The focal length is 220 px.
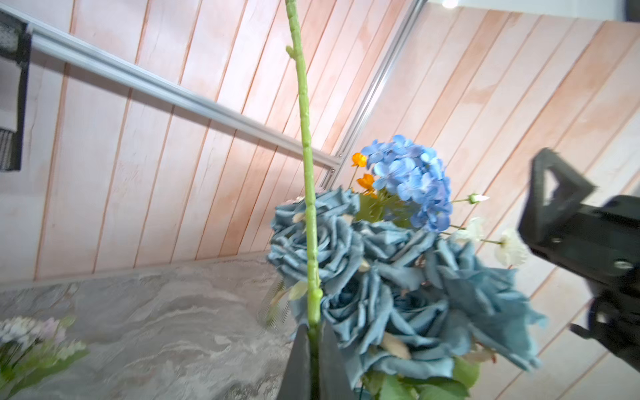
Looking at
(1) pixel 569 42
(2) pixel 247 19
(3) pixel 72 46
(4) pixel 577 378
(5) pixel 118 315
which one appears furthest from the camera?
(1) pixel 569 42

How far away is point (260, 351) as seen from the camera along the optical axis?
0.478 meters

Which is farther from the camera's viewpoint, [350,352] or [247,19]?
[247,19]

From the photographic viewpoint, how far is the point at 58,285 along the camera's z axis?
0.400 m

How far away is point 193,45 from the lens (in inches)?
16.42

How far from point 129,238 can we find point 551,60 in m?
1.078

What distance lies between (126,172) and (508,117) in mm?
917

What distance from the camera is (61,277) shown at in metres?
0.435

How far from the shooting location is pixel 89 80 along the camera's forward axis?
347mm

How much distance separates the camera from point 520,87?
59.0 centimetres

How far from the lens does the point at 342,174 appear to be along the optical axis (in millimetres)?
864

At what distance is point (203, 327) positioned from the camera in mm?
462

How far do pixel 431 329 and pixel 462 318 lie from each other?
0.90 inches

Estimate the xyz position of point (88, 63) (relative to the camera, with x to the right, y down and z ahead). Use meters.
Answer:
(-0.312, -0.186, 0.311)

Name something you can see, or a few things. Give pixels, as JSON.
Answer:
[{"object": "dusty roses", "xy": [381, 277]}]

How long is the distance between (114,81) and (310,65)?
0.431 meters

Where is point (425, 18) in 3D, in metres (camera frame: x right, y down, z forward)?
(0.362, -0.570, 0.725)

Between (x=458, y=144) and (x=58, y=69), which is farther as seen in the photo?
(x=458, y=144)
